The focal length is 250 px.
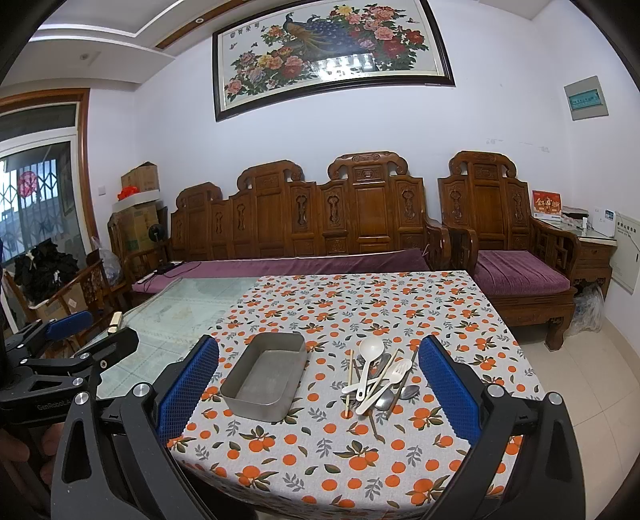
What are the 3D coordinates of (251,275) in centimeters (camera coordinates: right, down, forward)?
(-39.6, 3.4, 142.0)

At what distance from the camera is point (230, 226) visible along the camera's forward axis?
71.45 inches

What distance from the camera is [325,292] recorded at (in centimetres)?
84.5

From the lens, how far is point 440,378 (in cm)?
9.1

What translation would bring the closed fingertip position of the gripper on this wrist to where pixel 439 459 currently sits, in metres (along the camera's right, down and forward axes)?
(0.177, 0.244, 0.122)

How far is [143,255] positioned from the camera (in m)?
1.698

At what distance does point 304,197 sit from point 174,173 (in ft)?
4.419

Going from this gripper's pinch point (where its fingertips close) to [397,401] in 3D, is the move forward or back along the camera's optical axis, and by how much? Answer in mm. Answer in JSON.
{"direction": "forward", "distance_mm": 254}

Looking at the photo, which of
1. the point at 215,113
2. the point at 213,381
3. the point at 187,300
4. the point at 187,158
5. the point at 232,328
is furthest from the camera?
the point at 187,158

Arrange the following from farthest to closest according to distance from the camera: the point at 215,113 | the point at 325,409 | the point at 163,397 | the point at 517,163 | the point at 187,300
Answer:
the point at 215,113 → the point at 517,163 → the point at 187,300 → the point at 325,409 → the point at 163,397

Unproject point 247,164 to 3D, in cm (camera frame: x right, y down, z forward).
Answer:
(-54.5, -80.7, 170.6)

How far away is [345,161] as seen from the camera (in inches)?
59.38

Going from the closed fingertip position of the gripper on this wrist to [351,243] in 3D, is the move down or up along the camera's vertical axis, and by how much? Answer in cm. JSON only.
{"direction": "up", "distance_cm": 20.8}

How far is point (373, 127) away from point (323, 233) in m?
0.802

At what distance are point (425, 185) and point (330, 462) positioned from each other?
1.584 m

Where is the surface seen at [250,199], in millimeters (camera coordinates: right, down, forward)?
(-507, -527, 1743)

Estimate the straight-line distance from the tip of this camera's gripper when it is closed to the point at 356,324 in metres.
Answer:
0.529

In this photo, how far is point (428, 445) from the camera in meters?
0.281

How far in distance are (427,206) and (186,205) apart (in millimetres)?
1944

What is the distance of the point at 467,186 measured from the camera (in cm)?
132.2

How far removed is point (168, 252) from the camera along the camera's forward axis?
2002 millimetres

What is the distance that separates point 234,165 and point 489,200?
1868mm

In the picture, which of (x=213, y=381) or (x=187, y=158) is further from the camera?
(x=187, y=158)

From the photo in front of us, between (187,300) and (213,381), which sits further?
(187,300)

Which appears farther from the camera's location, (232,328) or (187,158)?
(187,158)

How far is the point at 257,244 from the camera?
176.1cm

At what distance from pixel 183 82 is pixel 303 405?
262.5cm
